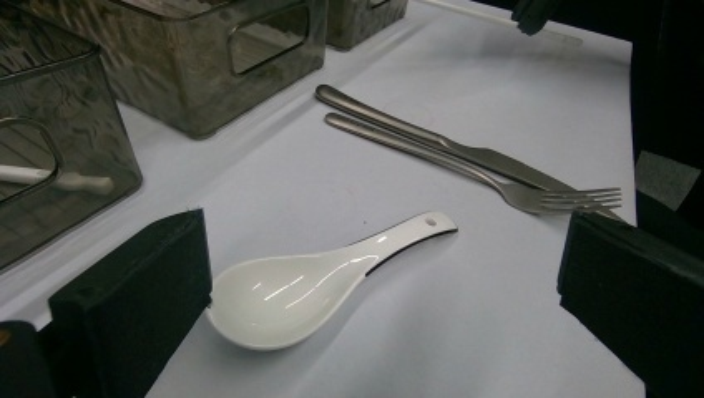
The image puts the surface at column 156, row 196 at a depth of 20.0 cm.
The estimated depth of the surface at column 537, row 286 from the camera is 18.6 cm.
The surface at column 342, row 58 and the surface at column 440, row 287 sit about 24.6 cm from each other.
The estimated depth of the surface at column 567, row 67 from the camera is 38.7 cm.
